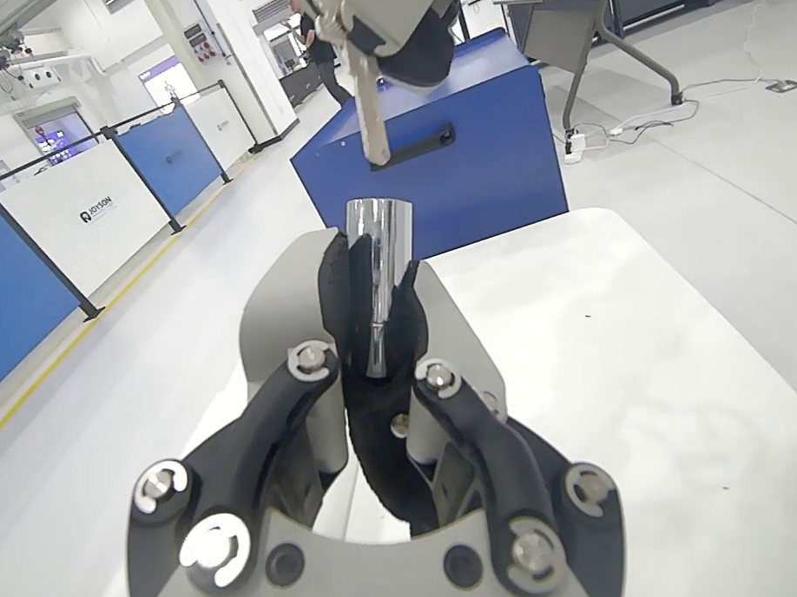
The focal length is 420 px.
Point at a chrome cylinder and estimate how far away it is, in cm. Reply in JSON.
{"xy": [378, 226], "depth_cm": 11.8}
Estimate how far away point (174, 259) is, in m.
3.674
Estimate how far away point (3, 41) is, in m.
4.347
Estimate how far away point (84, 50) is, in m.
5.230
